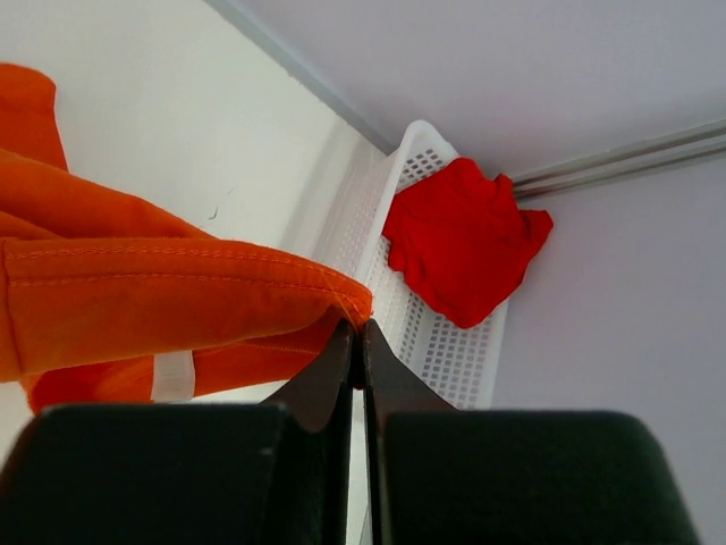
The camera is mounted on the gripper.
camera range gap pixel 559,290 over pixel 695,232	8 centimetres
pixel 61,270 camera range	13 centimetres
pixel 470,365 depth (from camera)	57 centimetres
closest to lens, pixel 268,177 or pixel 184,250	pixel 184,250
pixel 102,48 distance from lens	37 centimetres
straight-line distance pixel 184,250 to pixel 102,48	33 centimetres
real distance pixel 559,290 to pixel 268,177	38 centimetres
